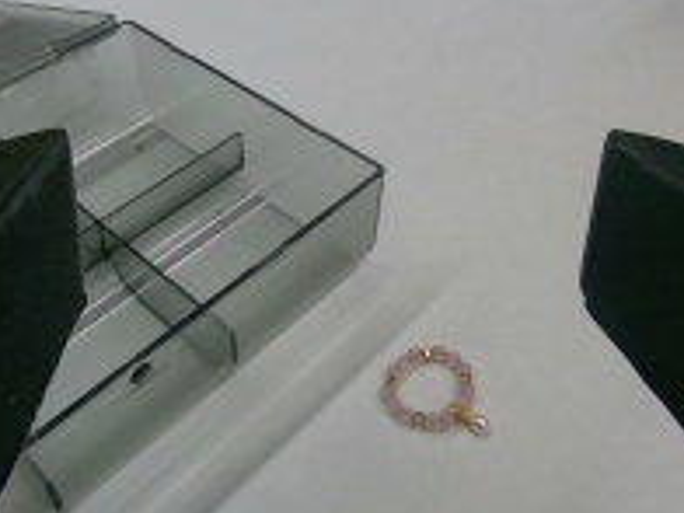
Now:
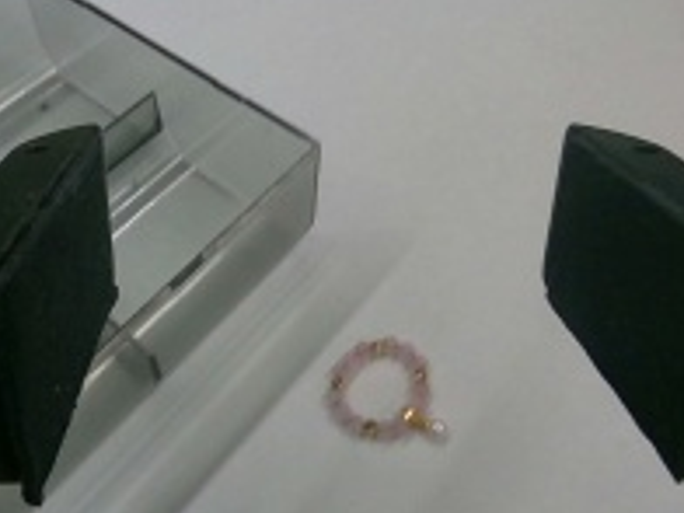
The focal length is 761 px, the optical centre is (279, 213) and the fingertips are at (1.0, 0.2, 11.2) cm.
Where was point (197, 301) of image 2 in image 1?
[262, 306]
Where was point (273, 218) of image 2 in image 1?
[335, 238]
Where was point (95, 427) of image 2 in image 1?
[171, 407]
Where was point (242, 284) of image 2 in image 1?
[307, 296]
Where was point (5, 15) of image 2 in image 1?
[116, 68]
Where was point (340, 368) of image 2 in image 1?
[394, 368]
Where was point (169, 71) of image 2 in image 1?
[257, 112]
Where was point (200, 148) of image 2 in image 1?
[276, 183]
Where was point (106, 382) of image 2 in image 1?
[179, 369]
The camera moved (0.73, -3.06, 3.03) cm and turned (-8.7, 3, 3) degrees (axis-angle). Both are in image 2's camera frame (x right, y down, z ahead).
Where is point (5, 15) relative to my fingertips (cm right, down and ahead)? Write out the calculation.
In image 1: (116, 68)
Lens distortion: small
Corrected for the turn = (116, 68) rotated by (8.7, -3, -3) degrees = (55, -49)
Shift in y = -49 - 15 = -64 px
Pixels from centre = -49 - 213 = -262 px
Depth = (focal length * move down - pixels from centre * move ahead) / shift = (761 * (-3.06) - (-262) * 3.03) / (-64) = (-2328.66 - (-793.86)) / (-64) = -1534.8 / (-64) = 24.0 cm
Right of the camera = (x - centre x) * depth / focal length = (5 - 279) * 24.0 / 761 = -8.6 cm
Down from the camera = (y - centre y) * depth / focal length = (15 - 213) * 24.0 / 761 = -6.2 cm
From the fingertips = (right, down, depth) - fingertips = (-8.6, -6.2, 24.0) - (1.0, 0.2, 11.2) = (-9.6, -6.4, 12.8) cm
Between the fingers? no
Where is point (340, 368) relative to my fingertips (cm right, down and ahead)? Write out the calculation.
In image 1: (394, 368)
Lens distortion: small
Corrected for the turn = (394, 368) rotated by (8.7, -3, -3) degrees = (356, 245)
Shift in y = 245 - 368 = -123 px
Pixels from centre = 245 - 213 = 32 px
Depth = (focal length * move down - pixels from centre * move ahead) / shift = (761 * (-3.06) - 32 * 3.03) / (-123) = (-2328.66 - 96.96) / (-123) = -2425.62 / (-123) = 19.7 cm
Right of the camera = (x - centre x) * depth / focal length = (340 - 279) * 19.7 / 761 = 1.6 cm
Down from the camera = (y - centre y) * depth / focal length = (368 - 213) * 19.7 / 761 = 4.0 cm
From the fingertips = (right, down, depth) - fingertips = (1.6, 4.0, 19.7) - (1.0, 0.2, 11.2) = (0.6, 3.8, 8.5) cm
Between the fingers? no
